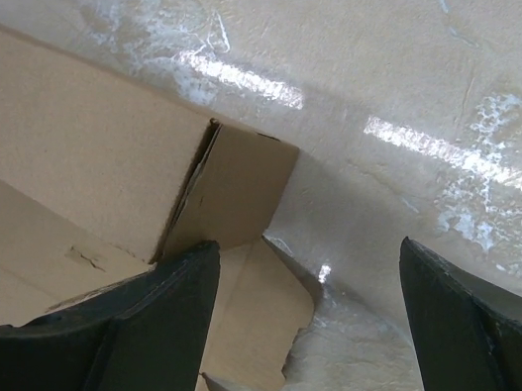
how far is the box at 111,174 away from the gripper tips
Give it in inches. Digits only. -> 2.8
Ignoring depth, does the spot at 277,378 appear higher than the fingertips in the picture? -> no
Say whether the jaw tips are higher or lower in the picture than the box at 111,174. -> lower
